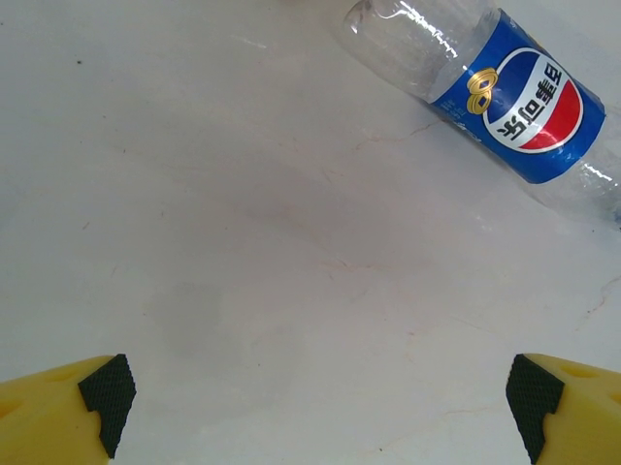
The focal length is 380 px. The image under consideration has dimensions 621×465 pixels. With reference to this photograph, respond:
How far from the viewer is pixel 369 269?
0.199 m

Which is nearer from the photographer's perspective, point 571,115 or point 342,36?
point 571,115

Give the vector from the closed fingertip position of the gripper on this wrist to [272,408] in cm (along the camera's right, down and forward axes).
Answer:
(-1.9, 4.5, 7.9)

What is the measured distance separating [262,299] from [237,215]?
42mm

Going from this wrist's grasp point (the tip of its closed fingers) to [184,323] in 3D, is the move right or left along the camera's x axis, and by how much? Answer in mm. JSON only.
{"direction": "left", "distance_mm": 57}

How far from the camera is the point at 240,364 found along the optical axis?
0.172 meters

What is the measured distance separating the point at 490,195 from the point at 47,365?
241 millimetres

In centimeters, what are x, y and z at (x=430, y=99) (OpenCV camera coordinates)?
(6.3, -7.0, 20.0)

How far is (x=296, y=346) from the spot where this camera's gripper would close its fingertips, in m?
0.089

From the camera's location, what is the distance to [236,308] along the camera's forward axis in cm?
17.5

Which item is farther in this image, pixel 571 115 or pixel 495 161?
pixel 495 161

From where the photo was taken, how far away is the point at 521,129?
0.622 feet

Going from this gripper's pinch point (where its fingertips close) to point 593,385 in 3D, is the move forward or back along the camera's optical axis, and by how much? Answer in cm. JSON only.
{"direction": "back", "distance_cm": 2.2}

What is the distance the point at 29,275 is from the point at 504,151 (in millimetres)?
230

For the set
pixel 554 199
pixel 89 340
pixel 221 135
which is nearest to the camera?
pixel 89 340

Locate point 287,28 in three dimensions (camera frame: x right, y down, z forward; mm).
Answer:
(-13, -113, 210)

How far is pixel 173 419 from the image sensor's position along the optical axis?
0.524 feet

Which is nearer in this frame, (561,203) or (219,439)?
(219,439)

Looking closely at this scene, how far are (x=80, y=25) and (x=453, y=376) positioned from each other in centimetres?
25.5

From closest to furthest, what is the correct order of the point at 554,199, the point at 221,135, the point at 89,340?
the point at 89,340 < the point at 221,135 < the point at 554,199

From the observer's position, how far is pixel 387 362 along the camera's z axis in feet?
0.633

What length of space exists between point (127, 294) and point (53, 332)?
3.0 centimetres

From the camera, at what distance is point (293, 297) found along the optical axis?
18.4 centimetres

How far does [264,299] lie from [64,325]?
0.083 metres

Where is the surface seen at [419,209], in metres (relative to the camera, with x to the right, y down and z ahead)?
(0.061, -0.013, 0.214)

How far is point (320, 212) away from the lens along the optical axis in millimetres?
196

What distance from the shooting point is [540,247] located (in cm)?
23.7
